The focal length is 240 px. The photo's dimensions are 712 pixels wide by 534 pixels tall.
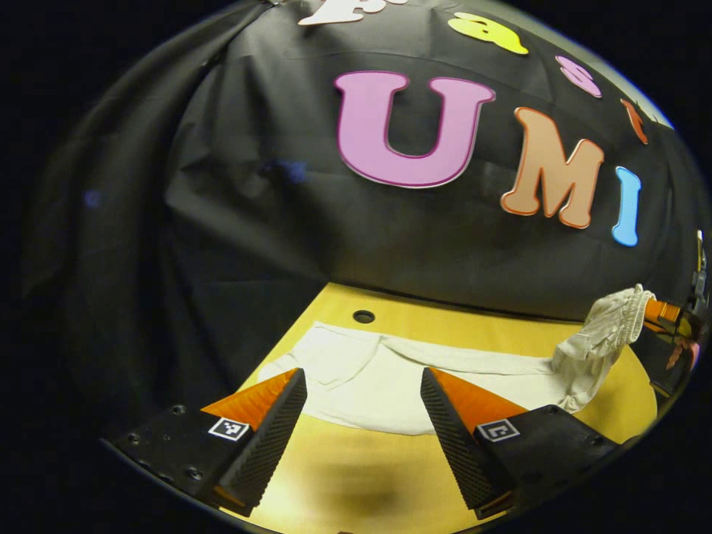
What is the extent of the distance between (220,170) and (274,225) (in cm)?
22.1

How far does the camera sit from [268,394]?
10.1 cm

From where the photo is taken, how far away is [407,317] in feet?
1.782

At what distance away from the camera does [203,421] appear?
6.1 cm

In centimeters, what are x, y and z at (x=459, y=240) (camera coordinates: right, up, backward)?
(23.6, 6.9, -50.3)

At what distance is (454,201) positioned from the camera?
0.457m

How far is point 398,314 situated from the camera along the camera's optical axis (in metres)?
0.554

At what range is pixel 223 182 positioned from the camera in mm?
489

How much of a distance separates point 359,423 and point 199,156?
70.7 cm

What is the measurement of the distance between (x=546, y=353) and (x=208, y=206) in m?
0.950

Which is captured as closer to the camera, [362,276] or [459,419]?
[459,419]

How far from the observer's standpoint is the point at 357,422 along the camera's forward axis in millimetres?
268

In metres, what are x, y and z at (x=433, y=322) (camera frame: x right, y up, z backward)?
(0.184, -0.149, -0.530)

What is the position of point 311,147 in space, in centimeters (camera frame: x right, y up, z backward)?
(-10.3, 30.3, -46.2)

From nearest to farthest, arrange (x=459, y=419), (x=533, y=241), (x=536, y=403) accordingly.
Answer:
(x=459, y=419) < (x=536, y=403) < (x=533, y=241)

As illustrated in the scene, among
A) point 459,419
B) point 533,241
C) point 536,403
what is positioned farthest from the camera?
point 533,241

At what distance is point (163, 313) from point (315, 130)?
2.071 feet

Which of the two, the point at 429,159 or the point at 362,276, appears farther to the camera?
the point at 362,276

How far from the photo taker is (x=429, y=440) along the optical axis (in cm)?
24.7

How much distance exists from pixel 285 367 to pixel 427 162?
0.511 meters

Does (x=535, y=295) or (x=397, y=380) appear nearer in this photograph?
(x=397, y=380)

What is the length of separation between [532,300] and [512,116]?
543mm

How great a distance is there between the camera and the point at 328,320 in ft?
1.660
